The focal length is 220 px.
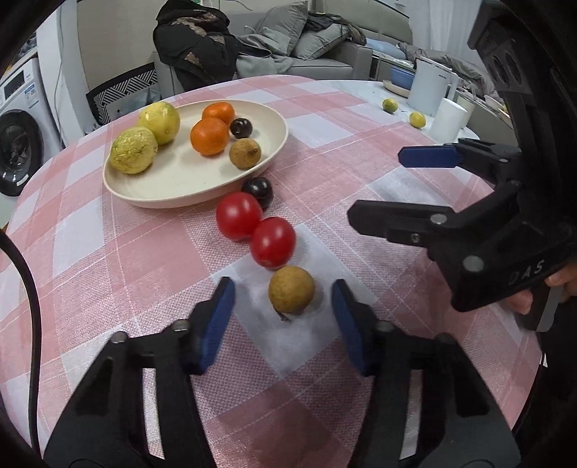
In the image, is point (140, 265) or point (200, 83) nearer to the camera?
point (140, 265)

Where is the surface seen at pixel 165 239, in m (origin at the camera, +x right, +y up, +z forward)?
(-0.089, -0.010, 0.151)

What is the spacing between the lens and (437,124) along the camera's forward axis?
0.472 m

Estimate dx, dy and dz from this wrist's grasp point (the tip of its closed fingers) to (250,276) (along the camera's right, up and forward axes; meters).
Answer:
(-0.020, 0.003, 0.005)

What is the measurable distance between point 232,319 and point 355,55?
1668 mm

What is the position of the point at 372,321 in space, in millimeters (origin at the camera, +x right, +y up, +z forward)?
(37, -39, 80)

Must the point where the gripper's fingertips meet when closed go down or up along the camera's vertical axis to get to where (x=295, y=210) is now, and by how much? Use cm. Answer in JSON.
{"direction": "up", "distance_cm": 4.6}

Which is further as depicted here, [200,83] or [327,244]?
[200,83]

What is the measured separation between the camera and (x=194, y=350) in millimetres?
67

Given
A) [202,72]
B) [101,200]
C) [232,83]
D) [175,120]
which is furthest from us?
[202,72]

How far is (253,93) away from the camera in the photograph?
1.140 ft

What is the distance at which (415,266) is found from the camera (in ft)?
0.465

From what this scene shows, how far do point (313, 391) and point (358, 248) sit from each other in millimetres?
99

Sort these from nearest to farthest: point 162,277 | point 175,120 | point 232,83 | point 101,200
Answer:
point 162,277
point 101,200
point 175,120
point 232,83

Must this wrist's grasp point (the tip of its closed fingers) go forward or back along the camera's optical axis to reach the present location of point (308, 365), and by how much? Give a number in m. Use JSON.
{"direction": "back", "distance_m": 0.028}

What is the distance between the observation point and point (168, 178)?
0.189 meters

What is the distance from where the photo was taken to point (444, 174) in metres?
0.225

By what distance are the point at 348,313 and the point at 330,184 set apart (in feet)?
0.424

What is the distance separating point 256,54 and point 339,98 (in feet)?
2.743

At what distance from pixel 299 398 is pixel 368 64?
5.923 feet

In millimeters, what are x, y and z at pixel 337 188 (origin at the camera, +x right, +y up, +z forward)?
(47, 33, 189)

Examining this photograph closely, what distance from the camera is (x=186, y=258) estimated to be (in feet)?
0.466

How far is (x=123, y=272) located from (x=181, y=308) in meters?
0.060

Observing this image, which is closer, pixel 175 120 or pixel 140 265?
pixel 140 265

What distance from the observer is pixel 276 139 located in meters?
0.209

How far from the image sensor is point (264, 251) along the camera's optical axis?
0.126 meters

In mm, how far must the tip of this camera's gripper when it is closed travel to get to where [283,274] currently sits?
19
